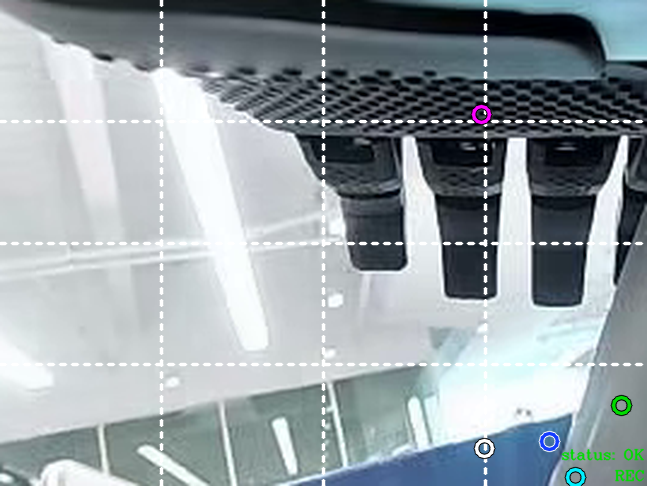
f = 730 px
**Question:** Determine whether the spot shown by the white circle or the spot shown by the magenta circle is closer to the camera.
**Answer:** The spot shown by the magenta circle

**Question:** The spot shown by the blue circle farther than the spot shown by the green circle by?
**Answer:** 3.4 inches

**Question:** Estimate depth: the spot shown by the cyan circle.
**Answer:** 3.3 inches

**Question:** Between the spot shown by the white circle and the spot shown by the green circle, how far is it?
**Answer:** 3.6 inches

